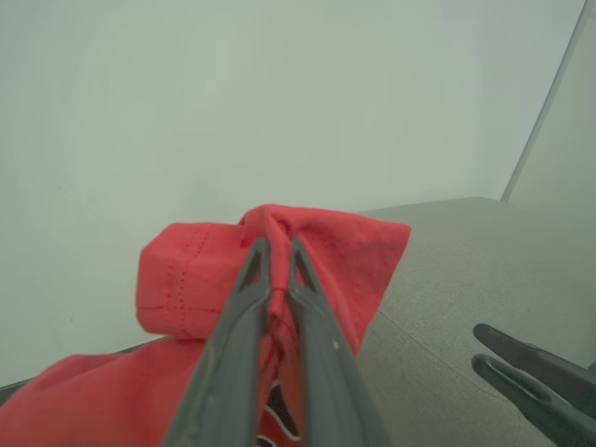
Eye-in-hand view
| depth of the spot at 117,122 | 457 millimetres |
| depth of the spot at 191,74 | 497 millimetres |
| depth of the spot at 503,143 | 1381 millimetres |
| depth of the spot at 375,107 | 804 millimetres |
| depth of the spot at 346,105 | 740 millimetres |
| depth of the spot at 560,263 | 778 millimetres |
